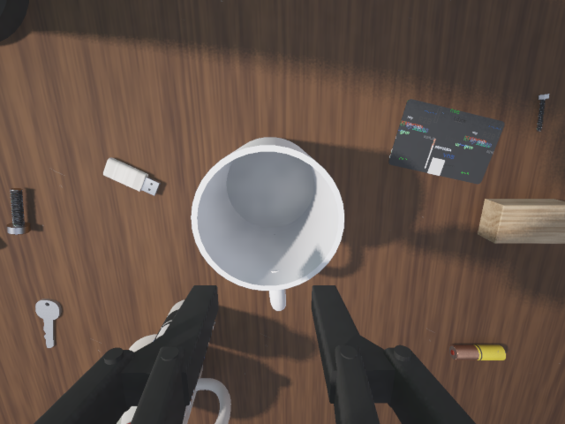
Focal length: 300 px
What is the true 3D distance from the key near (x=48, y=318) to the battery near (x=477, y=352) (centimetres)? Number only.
42.2
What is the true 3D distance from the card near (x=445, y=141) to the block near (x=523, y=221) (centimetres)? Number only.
9.2
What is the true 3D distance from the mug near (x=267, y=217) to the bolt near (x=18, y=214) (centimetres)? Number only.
20.9
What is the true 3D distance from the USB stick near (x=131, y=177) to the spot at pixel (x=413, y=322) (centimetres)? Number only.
29.9
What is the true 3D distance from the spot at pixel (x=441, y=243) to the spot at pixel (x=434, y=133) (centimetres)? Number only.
10.1
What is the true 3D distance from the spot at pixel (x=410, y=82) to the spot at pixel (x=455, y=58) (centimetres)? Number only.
3.8
